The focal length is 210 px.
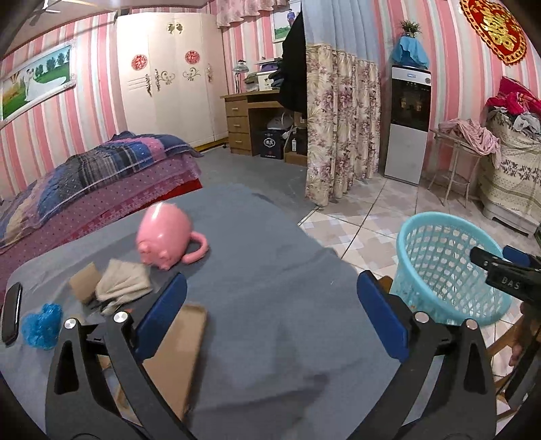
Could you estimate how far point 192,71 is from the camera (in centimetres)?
216.6

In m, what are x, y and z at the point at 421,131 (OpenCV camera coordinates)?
(1.233, -0.684, 1.273)

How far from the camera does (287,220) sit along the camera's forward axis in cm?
35.0

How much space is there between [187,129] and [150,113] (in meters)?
0.59

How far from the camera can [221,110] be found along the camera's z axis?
2.76 metres

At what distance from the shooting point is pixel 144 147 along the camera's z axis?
996mm

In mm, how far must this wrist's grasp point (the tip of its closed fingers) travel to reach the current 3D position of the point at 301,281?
122

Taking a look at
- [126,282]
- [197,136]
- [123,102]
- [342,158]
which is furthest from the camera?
[197,136]

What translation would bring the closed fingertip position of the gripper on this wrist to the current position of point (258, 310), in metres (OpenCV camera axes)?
(-0.012, 0.068, 0.077)

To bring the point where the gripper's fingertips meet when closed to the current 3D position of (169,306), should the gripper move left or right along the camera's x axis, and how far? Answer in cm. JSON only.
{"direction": "left", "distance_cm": 4.8}

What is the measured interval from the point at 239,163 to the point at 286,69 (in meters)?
1.10

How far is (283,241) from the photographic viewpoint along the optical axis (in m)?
0.30

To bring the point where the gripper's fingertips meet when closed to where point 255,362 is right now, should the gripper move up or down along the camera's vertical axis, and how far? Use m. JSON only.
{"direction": "down", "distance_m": 0.101}

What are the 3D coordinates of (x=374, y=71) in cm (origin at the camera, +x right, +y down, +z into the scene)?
(74.0, -102.0, 108.6)

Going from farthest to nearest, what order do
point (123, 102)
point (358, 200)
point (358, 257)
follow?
point (123, 102), point (358, 200), point (358, 257)

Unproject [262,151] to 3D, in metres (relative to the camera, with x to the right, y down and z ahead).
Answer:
(-0.086, -0.711, 2.256)

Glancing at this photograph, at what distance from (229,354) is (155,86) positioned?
9.055ft

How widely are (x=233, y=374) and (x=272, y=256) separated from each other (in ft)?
0.53

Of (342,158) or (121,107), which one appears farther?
(121,107)

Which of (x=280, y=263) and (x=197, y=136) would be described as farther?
(x=197, y=136)

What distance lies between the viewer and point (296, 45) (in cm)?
117.8

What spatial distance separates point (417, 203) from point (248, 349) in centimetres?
159.9

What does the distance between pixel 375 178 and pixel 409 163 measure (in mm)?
357

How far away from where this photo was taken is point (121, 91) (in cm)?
158.9

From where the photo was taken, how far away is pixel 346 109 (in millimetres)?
1018

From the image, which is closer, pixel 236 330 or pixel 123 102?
pixel 236 330

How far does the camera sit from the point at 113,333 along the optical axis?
0.05m
